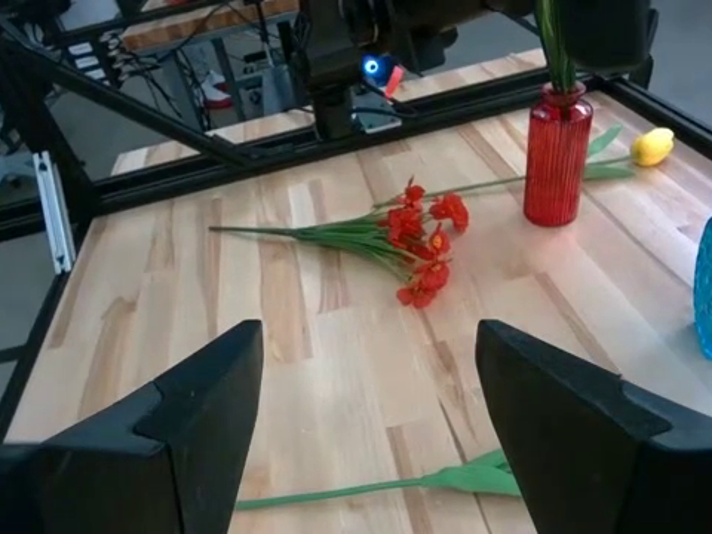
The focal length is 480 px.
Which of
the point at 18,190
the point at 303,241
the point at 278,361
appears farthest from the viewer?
the point at 18,190

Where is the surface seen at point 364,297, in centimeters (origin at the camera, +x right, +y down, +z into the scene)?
(0.7, 2.8, 45.3)

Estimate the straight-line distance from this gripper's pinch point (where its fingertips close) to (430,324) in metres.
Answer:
0.315

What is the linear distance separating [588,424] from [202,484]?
0.185 feet

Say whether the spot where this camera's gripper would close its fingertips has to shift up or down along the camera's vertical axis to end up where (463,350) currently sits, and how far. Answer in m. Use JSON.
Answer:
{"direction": "down", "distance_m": 0.049}

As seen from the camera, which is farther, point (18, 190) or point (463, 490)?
point (18, 190)

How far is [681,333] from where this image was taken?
37.2cm

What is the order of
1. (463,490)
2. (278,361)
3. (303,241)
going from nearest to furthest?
(463,490), (278,361), (303,241)

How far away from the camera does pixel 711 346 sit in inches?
13.48

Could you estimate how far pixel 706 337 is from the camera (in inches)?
13.49

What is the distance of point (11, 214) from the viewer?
663mm

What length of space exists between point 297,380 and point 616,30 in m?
0.320

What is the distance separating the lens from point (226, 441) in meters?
0.077

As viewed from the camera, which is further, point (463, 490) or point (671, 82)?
point (671, 82)

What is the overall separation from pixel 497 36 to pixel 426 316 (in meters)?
3.260

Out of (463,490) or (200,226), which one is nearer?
(463,490)

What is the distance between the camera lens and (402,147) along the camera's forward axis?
64.6 centimetres

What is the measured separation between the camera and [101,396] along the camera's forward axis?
1.369 feet

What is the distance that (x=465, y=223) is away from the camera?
49.5 centimetres

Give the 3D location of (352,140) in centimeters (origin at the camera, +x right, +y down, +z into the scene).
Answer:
(-0.6, -17.1, 65.1)

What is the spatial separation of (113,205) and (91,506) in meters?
0.690

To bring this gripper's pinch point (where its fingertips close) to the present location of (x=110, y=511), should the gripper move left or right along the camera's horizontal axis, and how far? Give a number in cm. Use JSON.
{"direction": "left", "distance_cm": 2.9}

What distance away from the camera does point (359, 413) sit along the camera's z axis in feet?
1.199

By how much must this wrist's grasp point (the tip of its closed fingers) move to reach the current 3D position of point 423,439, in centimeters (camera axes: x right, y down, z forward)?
(4.1, 10.4, 23.2)

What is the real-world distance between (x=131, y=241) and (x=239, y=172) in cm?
16.6

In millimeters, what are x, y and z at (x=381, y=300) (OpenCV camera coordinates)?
(23, 30, 447)

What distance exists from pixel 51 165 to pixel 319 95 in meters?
0.348
